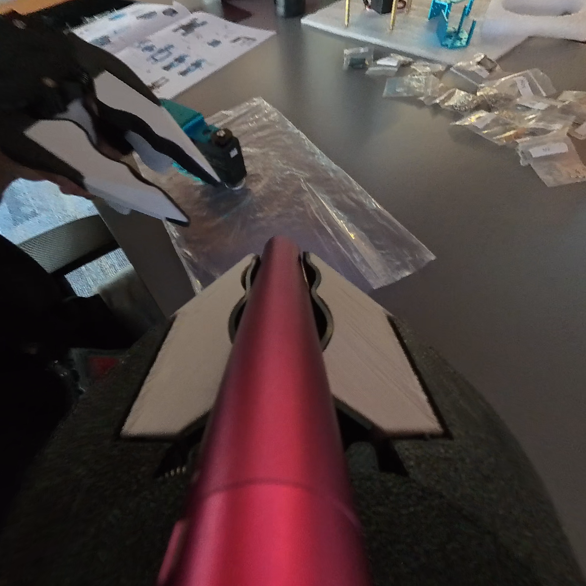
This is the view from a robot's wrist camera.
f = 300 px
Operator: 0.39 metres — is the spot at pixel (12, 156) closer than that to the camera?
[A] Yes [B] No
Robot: A
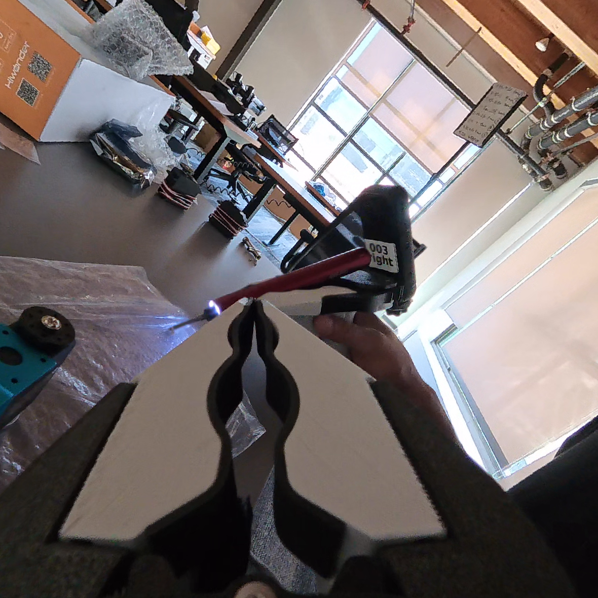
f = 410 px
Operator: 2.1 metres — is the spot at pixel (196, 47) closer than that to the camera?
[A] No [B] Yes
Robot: A
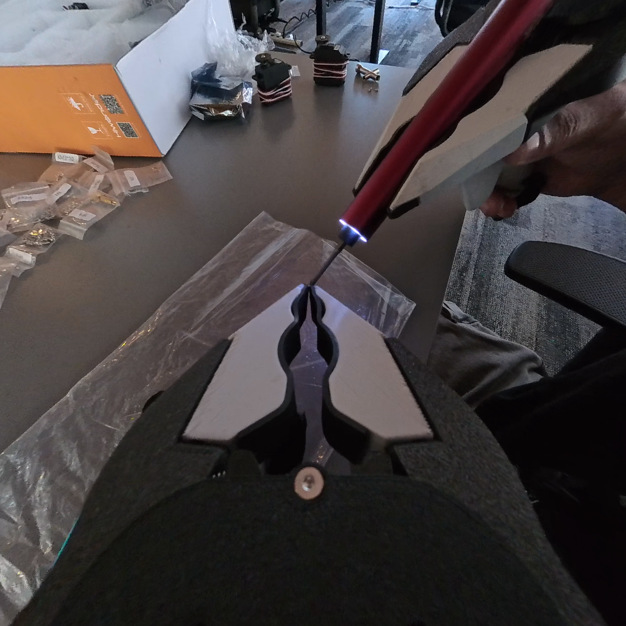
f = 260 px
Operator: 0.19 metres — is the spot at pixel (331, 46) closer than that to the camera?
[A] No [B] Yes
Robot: A
